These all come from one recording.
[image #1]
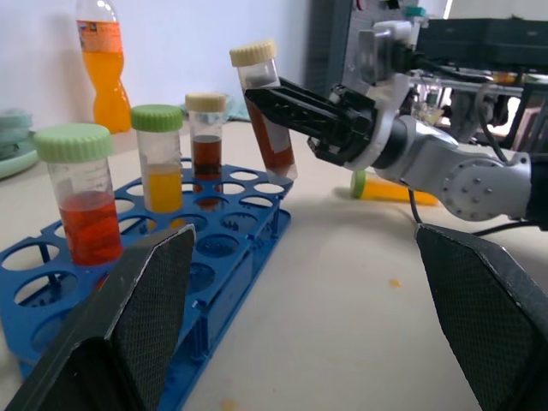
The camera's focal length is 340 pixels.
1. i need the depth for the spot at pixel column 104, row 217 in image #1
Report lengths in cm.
18.5
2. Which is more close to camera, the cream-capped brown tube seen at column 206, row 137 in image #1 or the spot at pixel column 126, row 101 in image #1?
cream-capped brown tube seen at column 206, row 137 in image #1
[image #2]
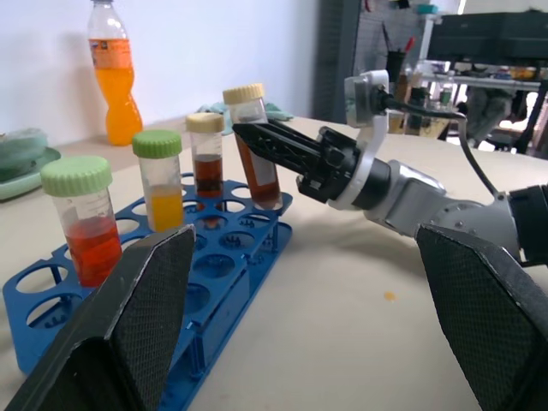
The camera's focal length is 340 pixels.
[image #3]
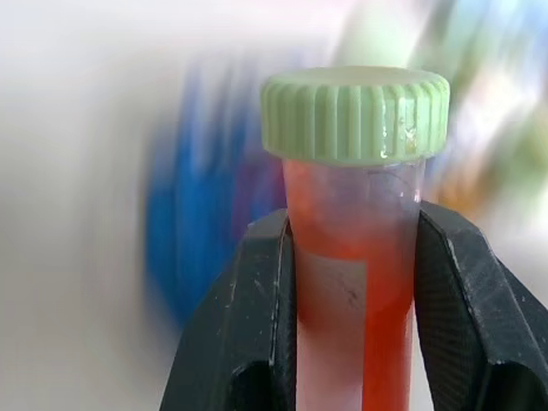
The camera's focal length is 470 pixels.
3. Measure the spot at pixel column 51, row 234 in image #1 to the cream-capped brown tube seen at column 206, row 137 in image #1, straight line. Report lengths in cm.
14.0
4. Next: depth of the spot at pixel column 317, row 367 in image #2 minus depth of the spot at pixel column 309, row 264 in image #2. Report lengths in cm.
-9.4
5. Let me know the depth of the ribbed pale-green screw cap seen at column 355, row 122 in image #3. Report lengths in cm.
7.0
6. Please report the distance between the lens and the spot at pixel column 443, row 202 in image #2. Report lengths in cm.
28.4
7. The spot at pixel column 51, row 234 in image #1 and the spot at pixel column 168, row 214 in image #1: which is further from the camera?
spot at pixel column 168, row 214 in image #1
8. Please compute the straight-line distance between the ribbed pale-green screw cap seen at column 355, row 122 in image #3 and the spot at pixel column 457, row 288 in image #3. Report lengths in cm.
2.9
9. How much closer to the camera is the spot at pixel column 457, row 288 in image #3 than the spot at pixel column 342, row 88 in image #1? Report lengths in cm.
21.0
